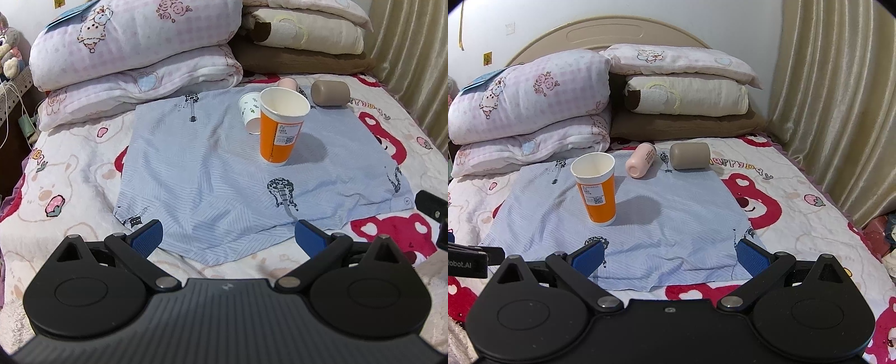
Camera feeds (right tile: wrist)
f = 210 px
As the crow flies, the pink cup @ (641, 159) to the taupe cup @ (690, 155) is 13.5 centimetres.
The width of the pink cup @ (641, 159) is 6.1 centimetres.
